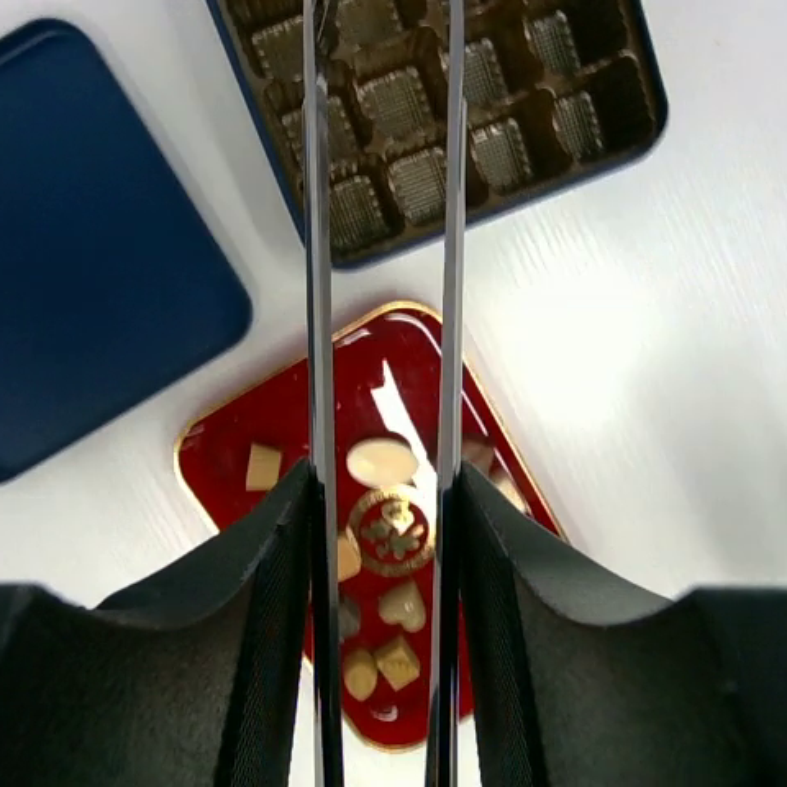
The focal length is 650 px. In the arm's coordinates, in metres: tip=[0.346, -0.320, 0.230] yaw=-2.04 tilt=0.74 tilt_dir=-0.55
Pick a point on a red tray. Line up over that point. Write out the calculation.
Red tray: pixel (387, 353)
Spot straight below the gripper: (357, 374)
Offset right in the picture ≈ 0.017 m
Offset up in the picture ≈ 0.013 m
Picture right, in the arm's axes = (cos(yaw), sin(yaw)) = (cos(-2.04), sin(-2.04)) = (-0.452, -0.892)
Picture up, in the arm's axes = (-sin(yaw), cos(yaw)) = (0.892, -0.452)
Move = offset right × picture right + offset up × picture up = 0.017 × (-0.452, -0.892) + 0.013 × (0.892, -0.452) = (0.004, -0.021) m
Target = tip + move = (0.346, -0.320) + (0.004, -0.021) = (0.350, -0.341) m
Distance to move = √(0.004² + (-0.021)²) = 0.021 m
Lined up before the move (within 0.02 m)? 0.021 ≥ 0.02, so no
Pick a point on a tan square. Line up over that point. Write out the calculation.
Tan square: pixel (263, 463)
Spot straight below the gripper: (357, 374)
Offset right in the picture ≈ -0.052 m
Offset up in the picture ≈ -0.045 m
Picture right, in the arm's axes = (cos(yaw), sin(yaw)) = (cos(-2.04), sin(-2.04)) = (-0.452, -0.892)
Picture up, in the arm's axes = (-sin(yaw), cos(yaw)) = (0.892, -0.452)
Move = offset right × picture right + offset up × picture up = -0.052 × (-0.452, -0.892) + (-0.045) × (0.892, -0.452) = (-0.017, 0.067) m
Target = tip + move = (0.346, -0.320) + (-0.017, 0.067) = (0.329, -0.253) m
Distance to move = √((-0.017)² + 0.067²) = 0.069 m
Lined up before the move (within 0.02 m)? 0.069 ≥ 0.02, so no
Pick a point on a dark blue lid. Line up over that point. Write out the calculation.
Dark blue lid: pixel (53, 279)
Spot straight below the gripper: (357, 374)
Offset right in the picture ≈ -0.162 m
Offset up in the picture ≈ 0.052 m
Picture right, in the arm's axes = (cos(yaw), sin(yaw)) = (cos(-2.04), sin(-2.04)) = (-0.452, -0.892)
Picture up, in the arm's axes = (-sin(yaw), cos(yaw)) = (0.892, -0.452)
Move = offset right × picture right + offset up × picture up = -0.162 × (-0.452, -0.892) + 0.052 × (0.892, -0.452) = (0.120, 0.121) m
Target = tip + move = (0.346, -0.320) + (0.120, 0.121) = (0.466, -0.199) m
Distance to move = √(0.120² + 0.121²) = 0.170 m
Lined up before the move (within 0.02 m)? 0.170 ≥ 0.02, so no
